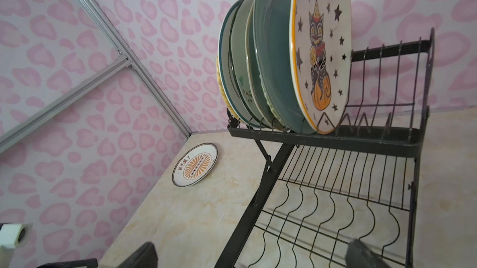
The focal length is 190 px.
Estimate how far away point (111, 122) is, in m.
0.738
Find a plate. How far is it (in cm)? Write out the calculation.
Location: (194, 165)
Edge pixels: (175, 184), (214, 145)
Apparent size = √((214 - 175)² + (184 - 145)²) = 55 px
Physical size ≈ 20.4 cm
Distance from the camera = focal length × physical size / apparent size = 190 × 20.4 / 55 = 70.5 cm
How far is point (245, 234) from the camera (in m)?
0.428
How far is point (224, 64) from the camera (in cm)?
26.4
